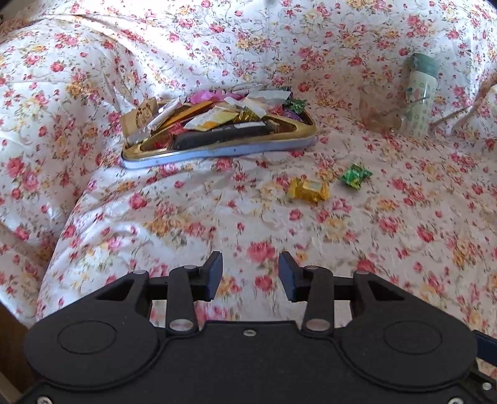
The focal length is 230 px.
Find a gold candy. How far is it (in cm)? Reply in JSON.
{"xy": [311, 191], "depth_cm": 26.2}
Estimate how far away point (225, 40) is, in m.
0.36
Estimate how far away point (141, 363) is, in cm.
4.2
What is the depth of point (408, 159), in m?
0.33
